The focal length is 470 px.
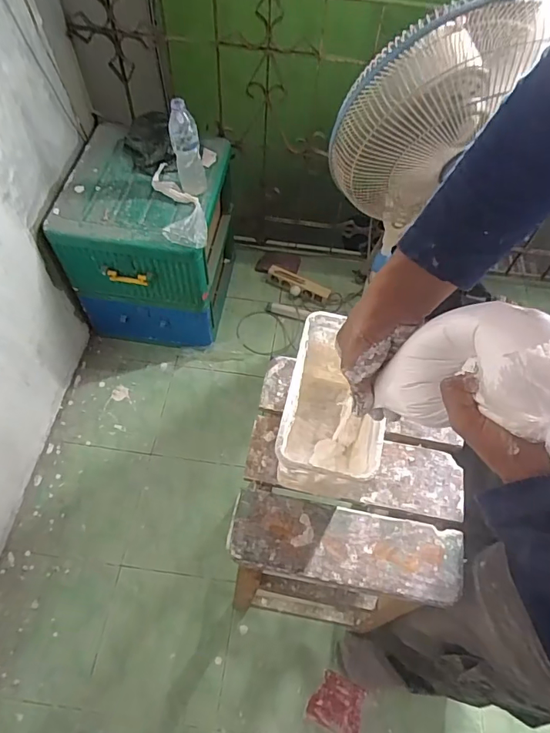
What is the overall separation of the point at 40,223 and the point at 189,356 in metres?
0.557

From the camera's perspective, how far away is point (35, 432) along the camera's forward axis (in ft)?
4.124

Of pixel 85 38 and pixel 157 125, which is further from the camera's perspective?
pixel 157 125

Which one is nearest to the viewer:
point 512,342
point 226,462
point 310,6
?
point 512,342

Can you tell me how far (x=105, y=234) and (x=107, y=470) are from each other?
639mm

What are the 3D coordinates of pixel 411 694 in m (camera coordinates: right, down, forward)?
(0.317, 0.761, 1.078)

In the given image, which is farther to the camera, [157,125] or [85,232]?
[157,125]

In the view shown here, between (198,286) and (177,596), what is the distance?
0.793m

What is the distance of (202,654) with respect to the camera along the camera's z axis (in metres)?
1.114

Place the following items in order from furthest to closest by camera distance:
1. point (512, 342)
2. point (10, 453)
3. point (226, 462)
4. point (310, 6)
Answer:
point (226, 462) → point (10, 453) → point (310, 6) → point (512, 342)

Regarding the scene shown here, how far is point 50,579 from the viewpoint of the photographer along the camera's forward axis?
45.52 inches

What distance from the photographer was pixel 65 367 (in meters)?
1.378

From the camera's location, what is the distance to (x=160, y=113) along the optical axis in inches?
49.86

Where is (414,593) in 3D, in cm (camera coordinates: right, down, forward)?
(16.6, 27.0, 55.4)

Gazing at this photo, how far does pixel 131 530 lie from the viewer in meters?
1.234

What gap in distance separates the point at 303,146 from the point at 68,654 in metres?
1.454

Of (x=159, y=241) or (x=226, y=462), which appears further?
(x=226, y=462)

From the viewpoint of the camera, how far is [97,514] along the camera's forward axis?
1245mm

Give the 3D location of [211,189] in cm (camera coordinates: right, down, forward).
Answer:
(-16.3, -45.6, 119.5)

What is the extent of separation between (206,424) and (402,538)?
0.889 metres

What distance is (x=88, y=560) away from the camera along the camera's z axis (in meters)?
1.187

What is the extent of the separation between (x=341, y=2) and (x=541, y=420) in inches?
43.74

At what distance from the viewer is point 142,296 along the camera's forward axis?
49.86 inches
